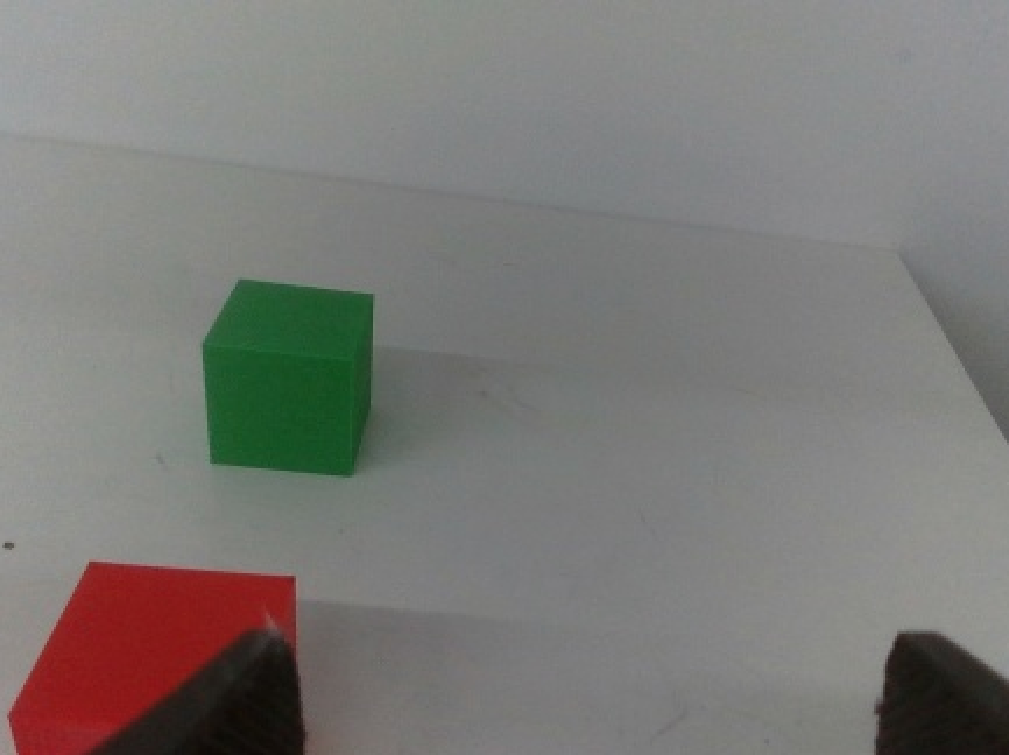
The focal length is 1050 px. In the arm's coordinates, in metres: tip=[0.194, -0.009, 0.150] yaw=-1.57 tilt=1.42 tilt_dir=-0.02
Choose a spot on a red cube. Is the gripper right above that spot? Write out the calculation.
Red cube: at (150, 618)
Going straight down, the gripper lands: below the image
Offset right in the image ≈ -0.087 m
Offset up in the image ≈ 0.101 m
Image right, in the arm's axes = (cos(yaw), sin(yaw)) = (cos(-1.57), sin(-1.57)) = (0.001, -1.000)
Image up, in the arm's axes = (-sin(yaw), cos(yaw)) = (1.000, 0.001)
Move = offset right · image right + offset up · image up = -0.087 · (0.001, -1.000) + 0.101 · (1.000, 0.001) = (0.101, 0.087) m
Goal = tip + move = (0.194, -0.009) + (0.101, 0.087) = (0.295, 0.078) m
Distance to move = √(0.101² + 0.087²) = 0.133 m
Lined up (within 0.02 m)? 0.133 ≥ 0.02, so no
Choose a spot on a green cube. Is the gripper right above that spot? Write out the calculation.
Green cube: at (290, 336)
Going straight down, the gripper lands: below the image
Offset right in the image ≈ -0.085 m
Offset up in the image ≈ 0.243 m
Image right, in the arm's axes = (cos(yaw), sin(yaw)) = (cos(-1.57), sin(-1.57)) = (0.001, -1.000)
Image up, in the arm's axes = (-sin(yaw), cos(yaw)) = (1.000, 0.001)
Move = offset right · image right + offset up · image up = -0.085 · (0.001, -1.000) + 0.243 · (1.000, 0.001) = (0.243, 0.085) m
Goal = tip + move = (0.194, -0.009) + (0.243, 0.085) = (0.437, 0.076) m
Distance to move = √(0.243² + 0.085²) = 0.257 m
Lined up (within 0.02 m)? 0.257 ≥ 0.02, so no
